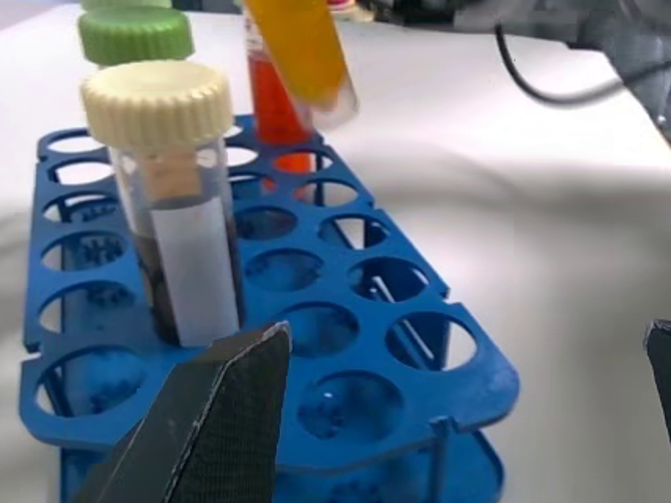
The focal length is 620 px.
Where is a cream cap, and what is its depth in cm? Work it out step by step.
Pixel: (156, 106)
Edge pixels: (87, 113), (229, 97)
Apparent size = sqrt((229 - 87)^2 + (113 - 97)^2) = 143 px
Real size: about 3.3 cm
Distance from the camera = focal length * real size / apparent size = 620 * 3.3 / 143 = 14.3 cm
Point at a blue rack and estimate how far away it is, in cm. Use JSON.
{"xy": [352, 445], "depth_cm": 15.7}
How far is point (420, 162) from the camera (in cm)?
40.7
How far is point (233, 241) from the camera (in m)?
0.18
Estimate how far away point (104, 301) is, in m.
0.21
